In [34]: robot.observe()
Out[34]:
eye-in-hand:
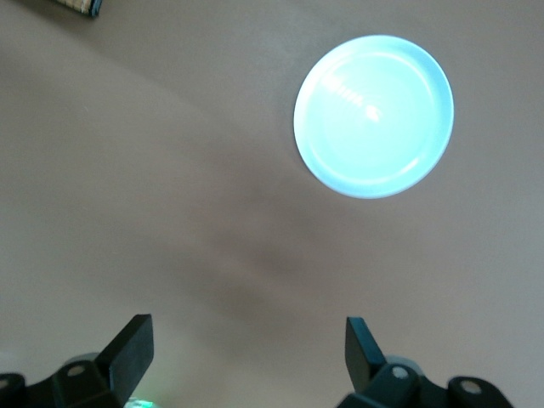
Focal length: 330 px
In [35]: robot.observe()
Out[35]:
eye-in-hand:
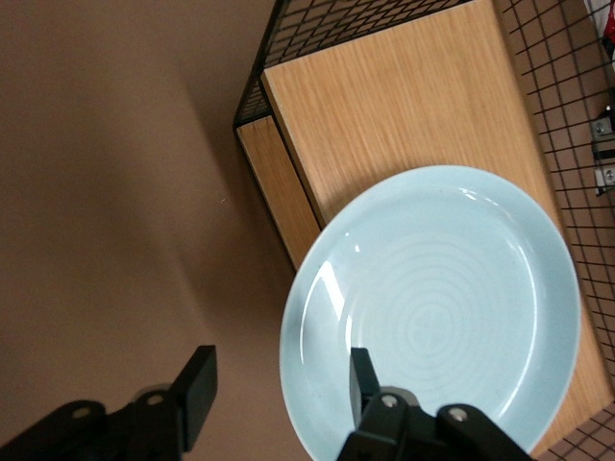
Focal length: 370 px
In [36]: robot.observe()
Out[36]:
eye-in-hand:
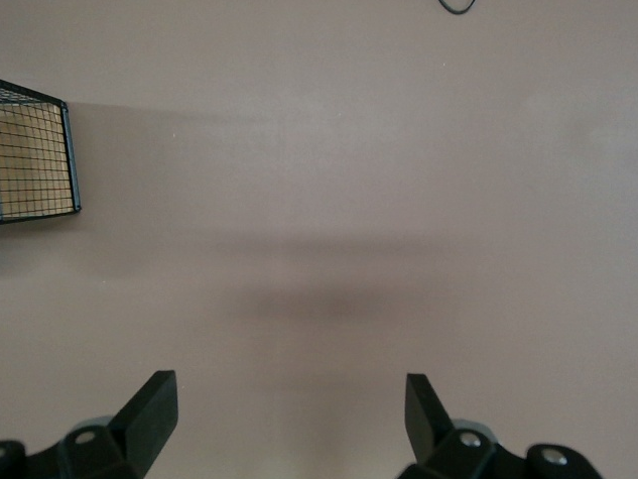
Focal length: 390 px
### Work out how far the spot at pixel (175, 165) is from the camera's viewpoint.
56.6 centimetres.

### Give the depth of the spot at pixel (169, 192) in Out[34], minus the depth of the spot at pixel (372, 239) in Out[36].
-13.5 centimetres.

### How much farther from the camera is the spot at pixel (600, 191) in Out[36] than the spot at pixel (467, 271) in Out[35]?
36.3 centimetres.

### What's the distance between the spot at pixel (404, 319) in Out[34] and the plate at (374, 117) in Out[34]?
29.0 centimetres.

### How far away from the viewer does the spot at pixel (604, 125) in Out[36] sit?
56.7 centimetres.

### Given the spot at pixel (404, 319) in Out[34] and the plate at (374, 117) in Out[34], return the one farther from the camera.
The spot at pixel (404, 319) in Out[34].

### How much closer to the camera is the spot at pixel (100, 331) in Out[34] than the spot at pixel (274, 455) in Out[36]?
11.7 centimetres.

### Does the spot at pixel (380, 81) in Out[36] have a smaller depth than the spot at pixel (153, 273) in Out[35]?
No.

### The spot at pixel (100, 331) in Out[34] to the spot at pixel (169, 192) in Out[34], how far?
26.9 centimetres.

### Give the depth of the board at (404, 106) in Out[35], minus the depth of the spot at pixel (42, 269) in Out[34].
-29.3 centimetres.

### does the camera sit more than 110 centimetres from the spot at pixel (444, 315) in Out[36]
No.

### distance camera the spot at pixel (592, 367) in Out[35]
25.9 centimetres.

